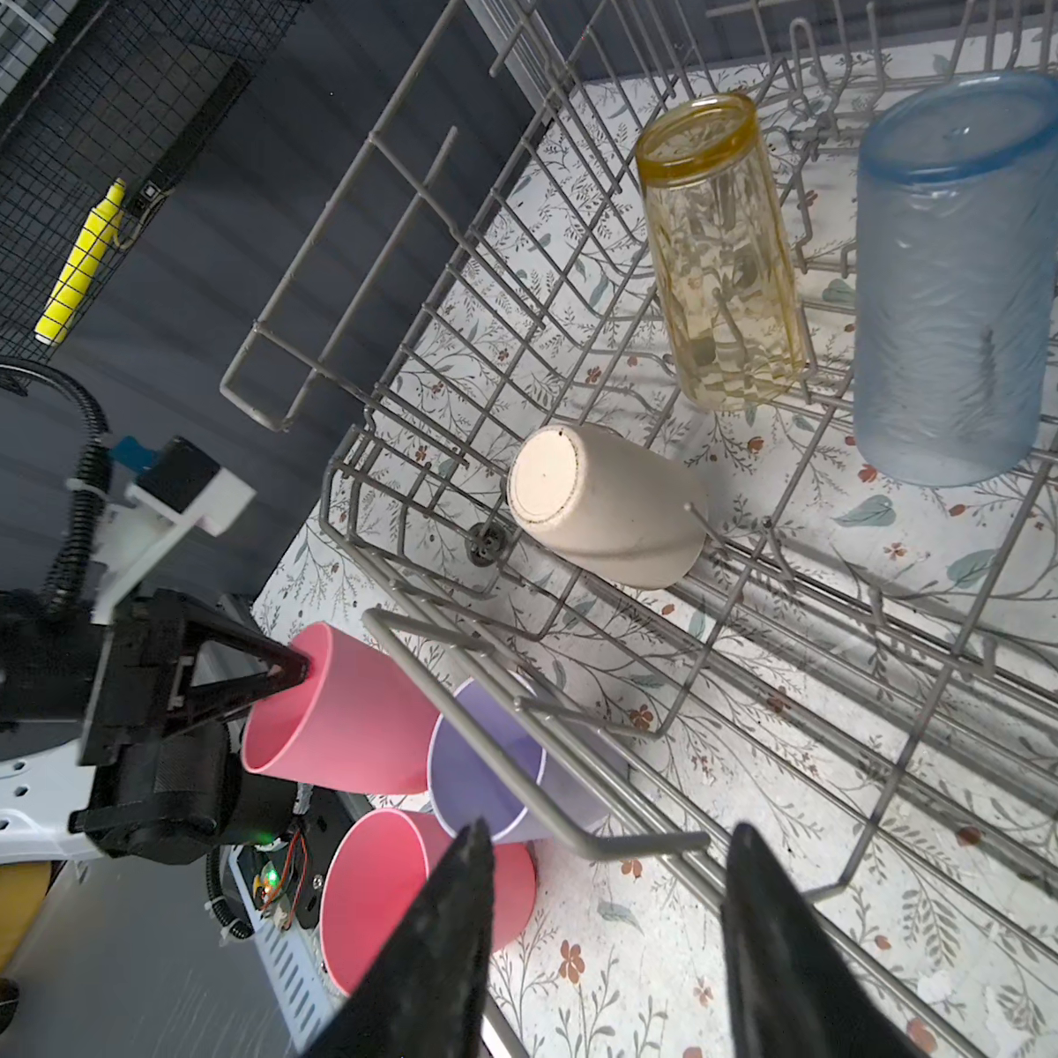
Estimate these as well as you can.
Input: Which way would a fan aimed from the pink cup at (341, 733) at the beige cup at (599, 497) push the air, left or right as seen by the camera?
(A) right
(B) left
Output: (A) right
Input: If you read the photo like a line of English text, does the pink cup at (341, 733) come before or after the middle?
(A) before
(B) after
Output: (A) before
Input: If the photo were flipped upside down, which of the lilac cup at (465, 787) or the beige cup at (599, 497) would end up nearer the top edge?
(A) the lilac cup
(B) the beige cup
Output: (A) the lilac cup
